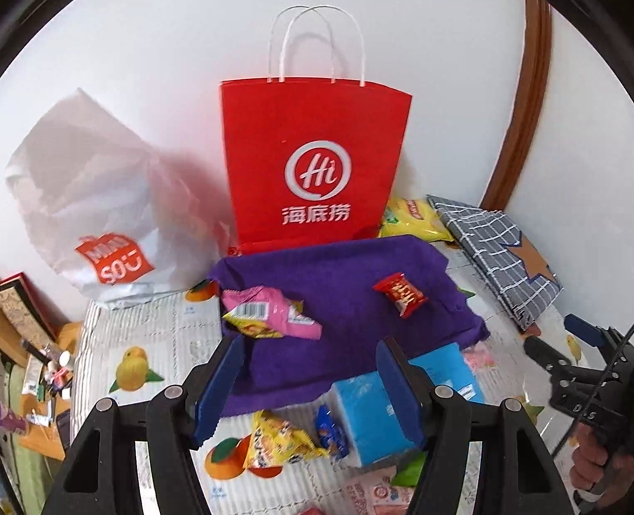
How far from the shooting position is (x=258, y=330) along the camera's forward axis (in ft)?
0.88

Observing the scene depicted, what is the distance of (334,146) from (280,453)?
334 millimetres

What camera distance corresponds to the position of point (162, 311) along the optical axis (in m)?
0.31

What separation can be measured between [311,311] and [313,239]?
0.11 meters

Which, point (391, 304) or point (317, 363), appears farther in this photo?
point (391, 304)

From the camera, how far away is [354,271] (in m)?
0.40

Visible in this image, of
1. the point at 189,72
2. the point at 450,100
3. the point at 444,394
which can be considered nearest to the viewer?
the point at 444,394

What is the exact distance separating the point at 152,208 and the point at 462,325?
42.6cm

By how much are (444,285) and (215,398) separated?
1.212ft

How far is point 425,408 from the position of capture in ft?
0.21

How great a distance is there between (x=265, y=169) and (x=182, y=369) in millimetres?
265

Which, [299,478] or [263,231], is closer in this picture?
[299,478]

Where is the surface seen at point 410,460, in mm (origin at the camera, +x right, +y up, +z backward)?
(106, -219, -199)

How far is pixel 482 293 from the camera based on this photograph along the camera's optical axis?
39.2 centimetres

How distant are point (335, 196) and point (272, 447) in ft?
1.01

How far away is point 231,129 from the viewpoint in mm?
244

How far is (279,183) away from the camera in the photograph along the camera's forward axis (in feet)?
1.02

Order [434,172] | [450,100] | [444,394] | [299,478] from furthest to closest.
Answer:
[434,172]
[450,100]
[299,478]
[444,394]

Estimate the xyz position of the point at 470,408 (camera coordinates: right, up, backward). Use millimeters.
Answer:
(50, -47, -60)

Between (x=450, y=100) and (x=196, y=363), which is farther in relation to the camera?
(x=450, y=100)

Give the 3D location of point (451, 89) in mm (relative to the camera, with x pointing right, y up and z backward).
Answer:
(279, 353, -390)

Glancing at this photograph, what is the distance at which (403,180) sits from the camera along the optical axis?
1.699 feet

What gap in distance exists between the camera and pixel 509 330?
1.093 ft
